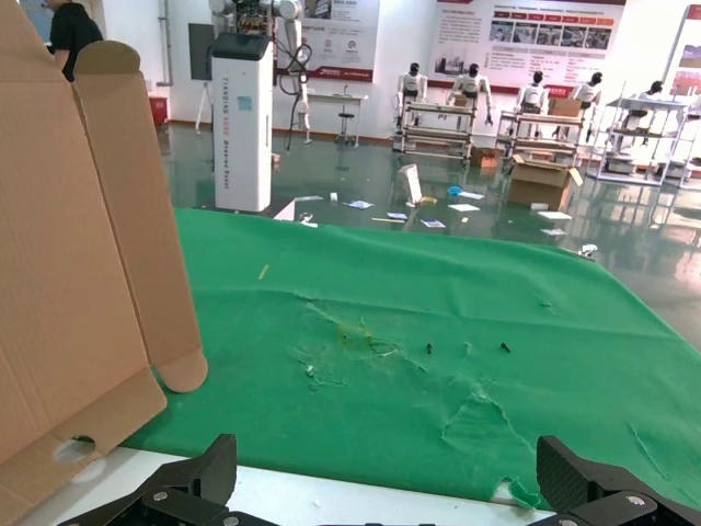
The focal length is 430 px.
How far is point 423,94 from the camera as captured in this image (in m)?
6.07

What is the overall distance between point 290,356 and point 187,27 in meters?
7.16

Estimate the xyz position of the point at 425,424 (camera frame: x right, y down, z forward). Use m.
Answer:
(0.064, 0.140, 0.377)

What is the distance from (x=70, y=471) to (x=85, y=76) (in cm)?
27.5

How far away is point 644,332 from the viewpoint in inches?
21.84

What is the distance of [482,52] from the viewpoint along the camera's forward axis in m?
5.70

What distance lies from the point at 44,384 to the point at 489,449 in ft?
1.14

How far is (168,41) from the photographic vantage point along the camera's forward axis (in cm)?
632.5

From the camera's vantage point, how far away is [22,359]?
0.959 ft

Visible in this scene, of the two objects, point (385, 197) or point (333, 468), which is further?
point (385, 197)

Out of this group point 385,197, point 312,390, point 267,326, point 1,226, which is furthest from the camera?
point 385,197

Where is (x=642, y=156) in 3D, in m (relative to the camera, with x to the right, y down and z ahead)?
(3.497, -1.322, 5.127)

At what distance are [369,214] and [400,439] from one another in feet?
10.67

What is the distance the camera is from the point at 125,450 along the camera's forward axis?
0.32 m

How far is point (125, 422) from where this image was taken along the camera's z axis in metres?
0.33

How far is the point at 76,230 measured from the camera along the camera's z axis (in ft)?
1.04

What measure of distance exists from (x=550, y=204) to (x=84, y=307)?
14.693 ft

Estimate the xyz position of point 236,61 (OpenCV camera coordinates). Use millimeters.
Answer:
(-608, -1060, 2218)

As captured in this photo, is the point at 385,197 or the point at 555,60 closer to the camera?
the point at 385,197

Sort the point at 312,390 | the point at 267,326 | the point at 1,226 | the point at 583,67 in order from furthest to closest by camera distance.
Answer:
the point at 583,67, the point at 267,326, the point at 312,390, the point at 1,226

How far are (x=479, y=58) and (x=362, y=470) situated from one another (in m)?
6.38

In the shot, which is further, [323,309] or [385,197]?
[385,197]

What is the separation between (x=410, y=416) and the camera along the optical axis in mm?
385
